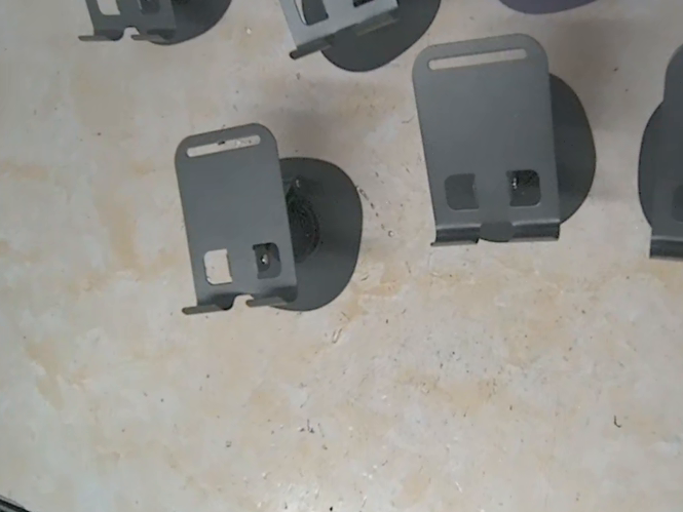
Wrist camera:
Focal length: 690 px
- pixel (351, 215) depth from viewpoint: 15.2 inches
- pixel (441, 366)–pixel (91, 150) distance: 10.6 inches
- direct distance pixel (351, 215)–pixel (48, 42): 10.1 inches
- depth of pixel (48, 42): 19.7 inches
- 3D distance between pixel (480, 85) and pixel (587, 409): 6.1 inches
